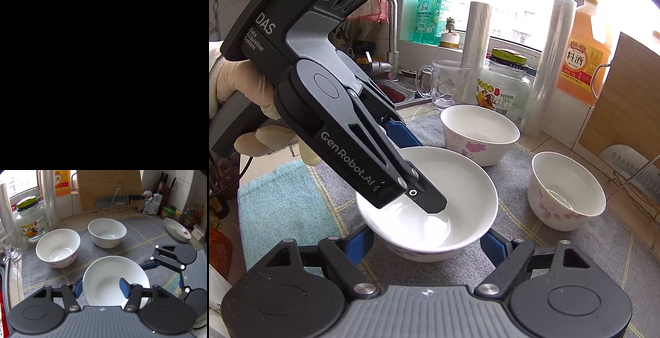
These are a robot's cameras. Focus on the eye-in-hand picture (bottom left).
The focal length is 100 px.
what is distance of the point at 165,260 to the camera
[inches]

approximately 5.4 inches

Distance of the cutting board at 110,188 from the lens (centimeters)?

approximately 32.2 centimeters

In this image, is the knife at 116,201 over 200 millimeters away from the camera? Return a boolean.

true

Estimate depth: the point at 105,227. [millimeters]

approximately 303 millimeters

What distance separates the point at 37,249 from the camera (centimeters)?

approximately 18.4 centimeters

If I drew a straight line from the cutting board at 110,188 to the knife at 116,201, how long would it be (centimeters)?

approximately 6.7 centimeters

